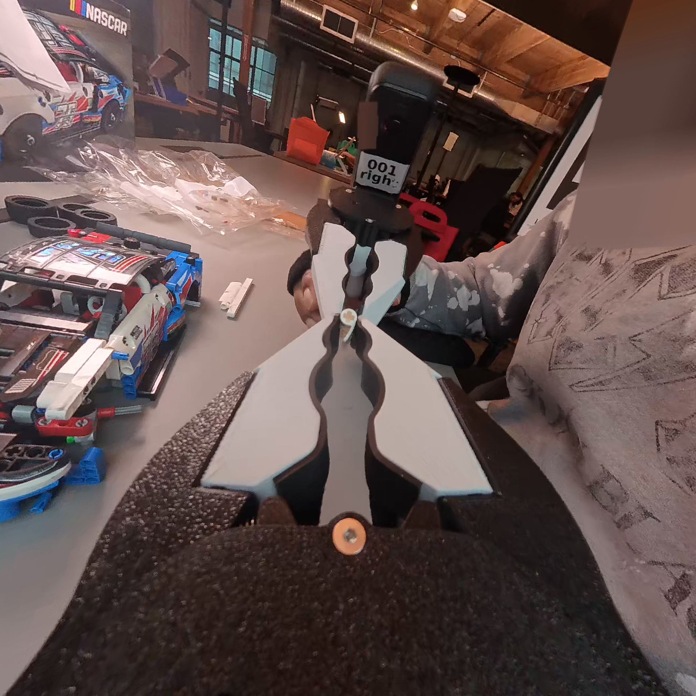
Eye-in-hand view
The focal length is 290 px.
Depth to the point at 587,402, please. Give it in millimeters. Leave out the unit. 211
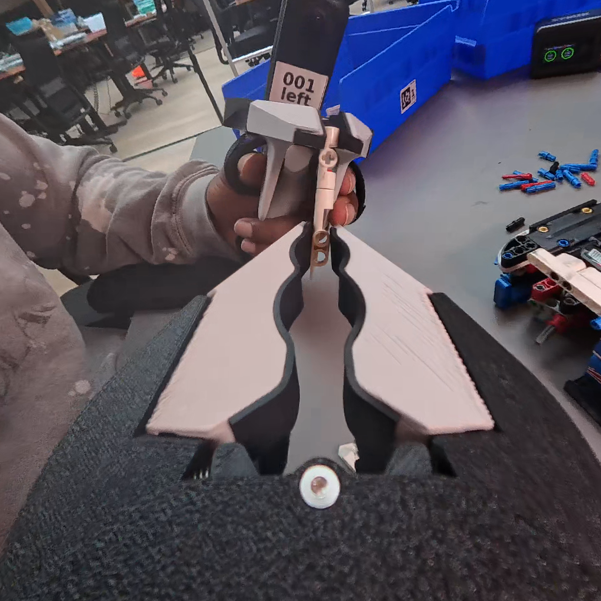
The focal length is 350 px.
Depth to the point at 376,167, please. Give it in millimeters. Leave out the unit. 390
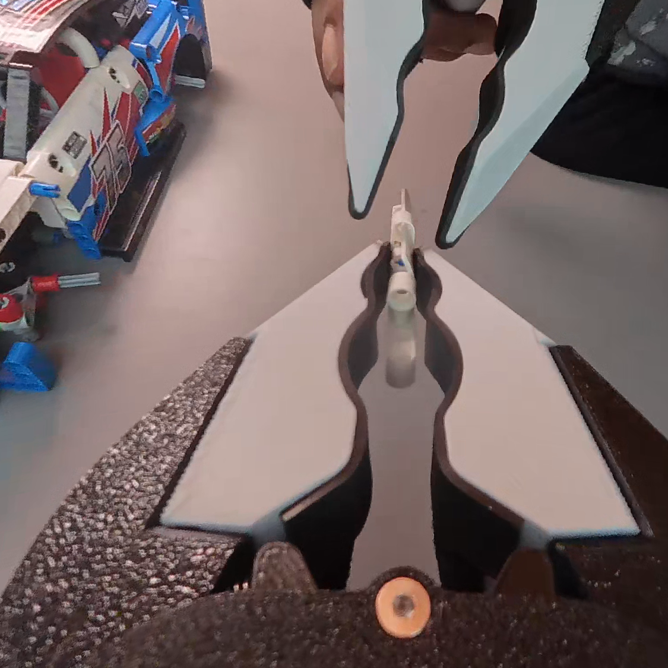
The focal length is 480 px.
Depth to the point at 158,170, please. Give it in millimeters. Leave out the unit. 256
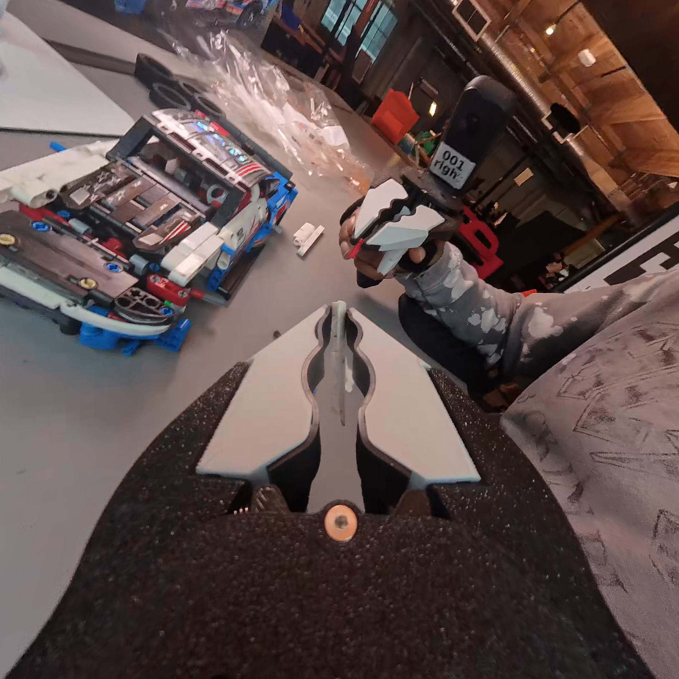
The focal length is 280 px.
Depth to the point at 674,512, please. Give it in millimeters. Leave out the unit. 178
